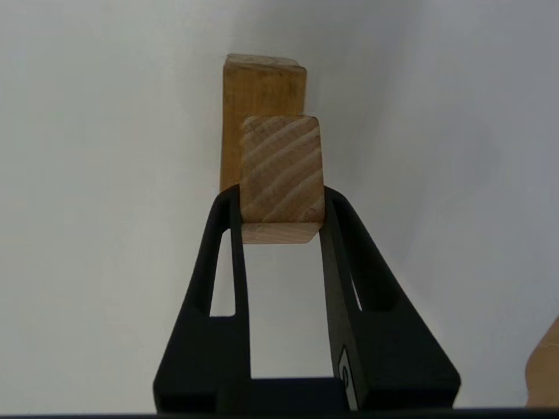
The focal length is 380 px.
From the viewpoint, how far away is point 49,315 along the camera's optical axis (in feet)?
0.78

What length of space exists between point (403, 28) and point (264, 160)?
0.10m

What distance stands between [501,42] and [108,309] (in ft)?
0.85

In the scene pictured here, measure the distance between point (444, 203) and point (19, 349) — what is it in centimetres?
29.7

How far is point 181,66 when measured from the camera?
0.17 metres

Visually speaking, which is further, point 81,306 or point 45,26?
point 81,306

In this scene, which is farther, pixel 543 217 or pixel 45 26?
pixel 543 217

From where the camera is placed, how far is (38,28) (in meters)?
0.16

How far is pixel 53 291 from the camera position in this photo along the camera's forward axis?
23.0 centimetres

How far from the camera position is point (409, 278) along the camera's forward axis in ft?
0.75

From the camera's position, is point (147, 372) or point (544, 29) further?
point (147, 372)

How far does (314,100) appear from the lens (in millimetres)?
179

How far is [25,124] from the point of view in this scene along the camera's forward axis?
0.18m

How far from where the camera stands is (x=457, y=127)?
18.7cm

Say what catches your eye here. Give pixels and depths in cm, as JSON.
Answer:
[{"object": "white worktop", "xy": [23, 204], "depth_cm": 20.0}, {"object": "rectangular block", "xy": [282, 174], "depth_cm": 11.5}, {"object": "arched block", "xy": [261, 87], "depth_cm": 12.7}]

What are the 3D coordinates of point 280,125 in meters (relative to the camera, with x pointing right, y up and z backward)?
(0.000, 0.026, -0.119)

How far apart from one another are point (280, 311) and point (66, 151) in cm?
15.5

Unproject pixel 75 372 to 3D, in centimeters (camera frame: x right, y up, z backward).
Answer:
(-15.1, -12.1, -26.6)
